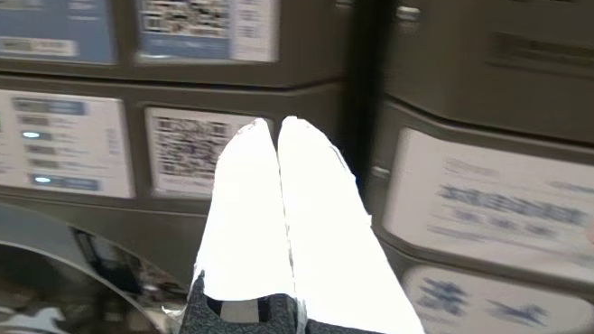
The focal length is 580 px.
Q1. What is the distance between the camera and the surface at <521, 323>, in meters?
A1. 0.524 metres

Q2. Can you tell how far the surface at <143, 43> is from the camera, in meters?
A2. 0.434 metres

Q3. Could you work out the distance between the surface at <143, 43> and the surface at <398, 2>, in meters?
A3. 0.187 metres

